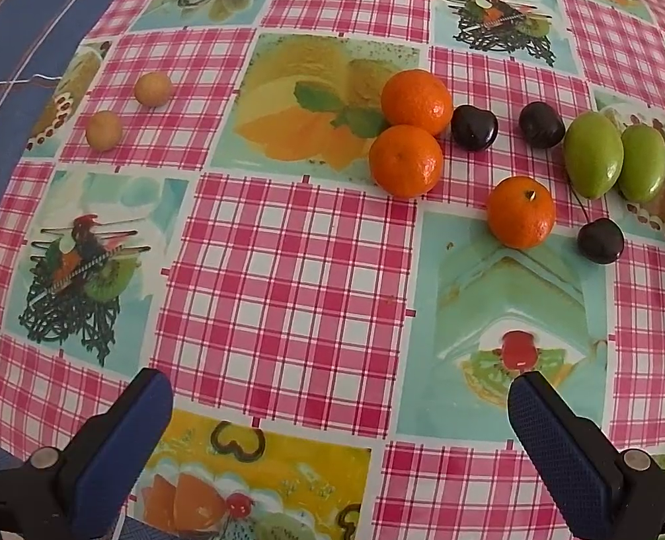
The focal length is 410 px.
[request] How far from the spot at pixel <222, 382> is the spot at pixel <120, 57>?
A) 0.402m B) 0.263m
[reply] B
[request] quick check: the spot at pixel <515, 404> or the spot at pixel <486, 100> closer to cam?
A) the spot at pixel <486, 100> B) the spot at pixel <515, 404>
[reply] B
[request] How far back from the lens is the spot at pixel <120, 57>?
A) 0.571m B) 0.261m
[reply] B
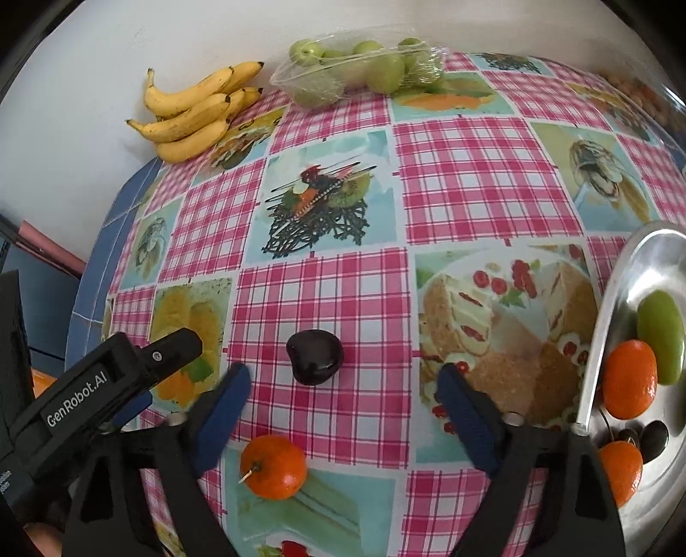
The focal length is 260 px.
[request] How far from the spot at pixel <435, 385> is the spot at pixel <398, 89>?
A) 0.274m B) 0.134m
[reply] A
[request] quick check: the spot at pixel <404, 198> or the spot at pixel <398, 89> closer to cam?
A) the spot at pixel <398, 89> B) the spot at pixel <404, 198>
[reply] B
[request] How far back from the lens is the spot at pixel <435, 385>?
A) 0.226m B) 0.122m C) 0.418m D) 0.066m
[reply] B
